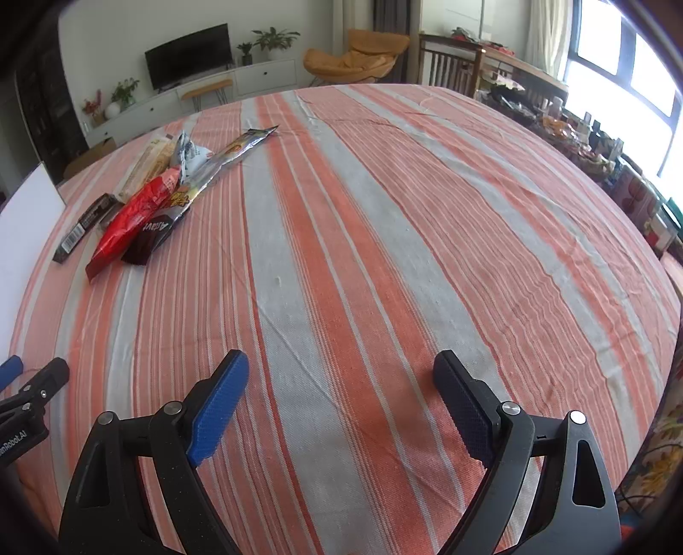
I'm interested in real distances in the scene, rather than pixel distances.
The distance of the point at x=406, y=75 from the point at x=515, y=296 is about 257.9 cm.
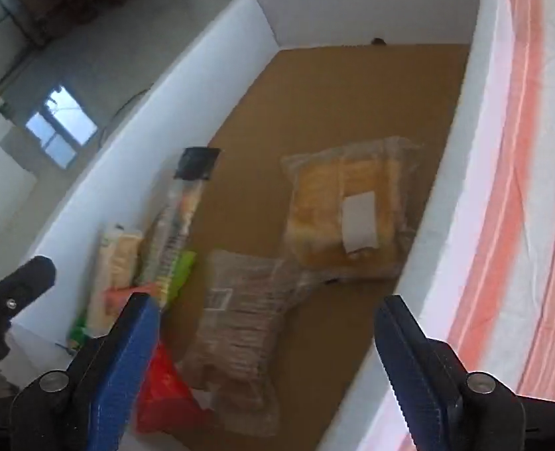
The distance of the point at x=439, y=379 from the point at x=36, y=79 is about 409.4 cm.
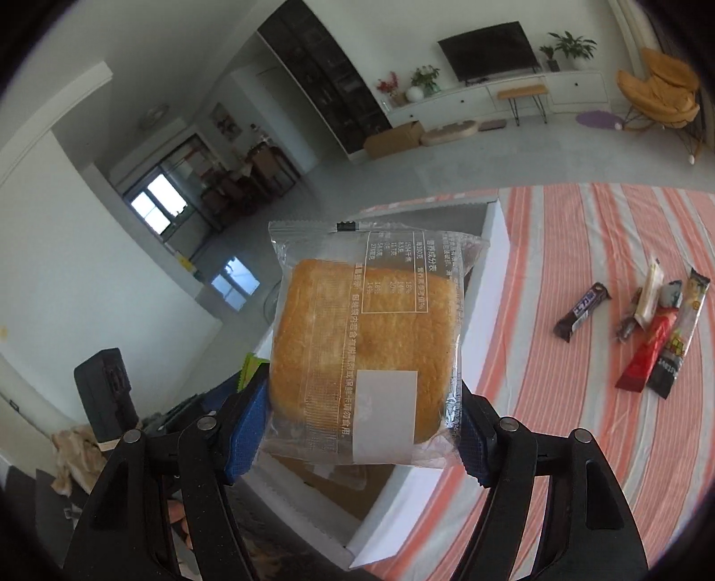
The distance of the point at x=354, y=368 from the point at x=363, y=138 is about 341.8 cm.
